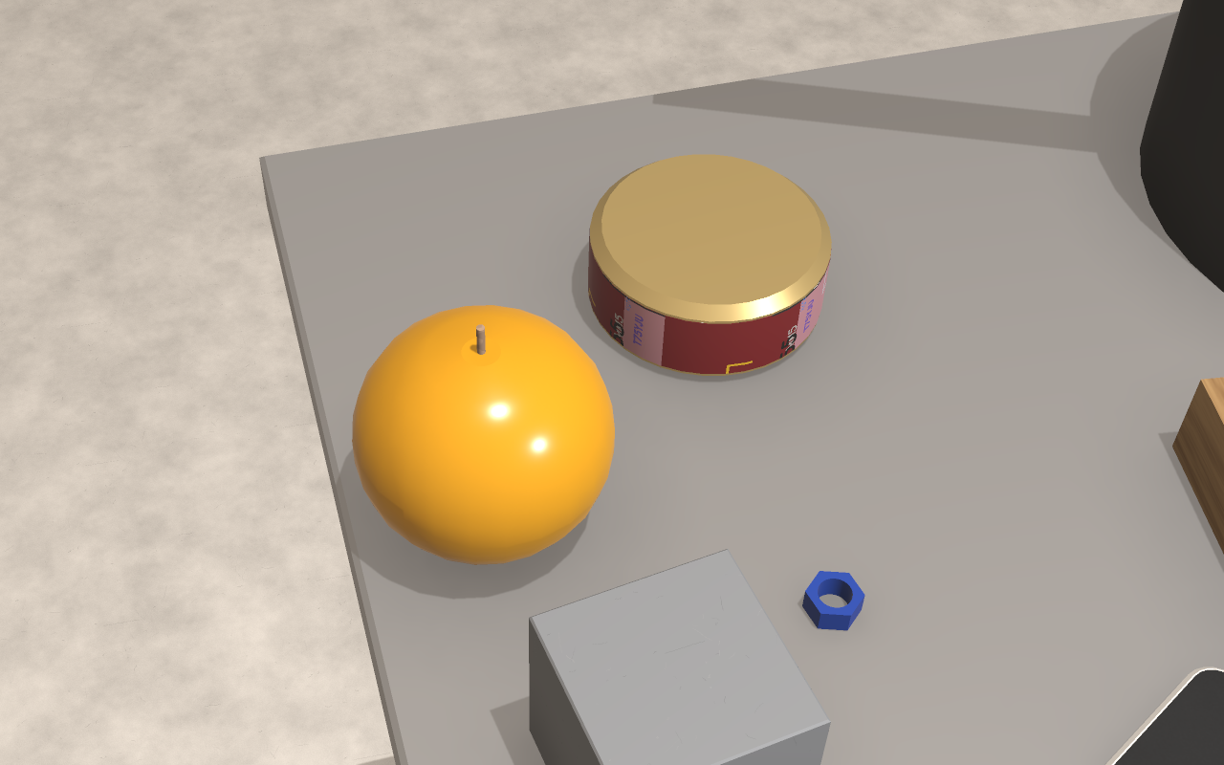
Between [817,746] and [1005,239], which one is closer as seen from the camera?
[817,746]

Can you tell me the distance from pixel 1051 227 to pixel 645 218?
0.545 ft

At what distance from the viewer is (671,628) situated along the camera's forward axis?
0.457 m

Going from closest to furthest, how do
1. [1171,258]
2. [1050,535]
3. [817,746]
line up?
[817,746] < [1050,535] < [1171,258]

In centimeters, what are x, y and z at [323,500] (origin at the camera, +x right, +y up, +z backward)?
(-29.1, -11.9, -172.9)

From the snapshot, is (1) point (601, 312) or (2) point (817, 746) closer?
(2) point (817, 746)

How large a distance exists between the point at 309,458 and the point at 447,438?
1.303 meters

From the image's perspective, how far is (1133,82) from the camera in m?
0.718

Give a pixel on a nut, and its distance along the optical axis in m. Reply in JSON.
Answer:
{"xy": [836, 587], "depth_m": 0.536}

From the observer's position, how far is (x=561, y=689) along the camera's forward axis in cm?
44.7

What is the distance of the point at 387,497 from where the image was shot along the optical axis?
50.5cm

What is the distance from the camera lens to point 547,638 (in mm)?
454

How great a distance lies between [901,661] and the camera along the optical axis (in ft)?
1.716

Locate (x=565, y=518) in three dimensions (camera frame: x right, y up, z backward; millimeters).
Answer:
(-14, -41, -511)

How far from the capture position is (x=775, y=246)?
1.946ft

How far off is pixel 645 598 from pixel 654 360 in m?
0.147

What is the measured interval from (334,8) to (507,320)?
1.862 m

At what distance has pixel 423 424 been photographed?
1.617 feet
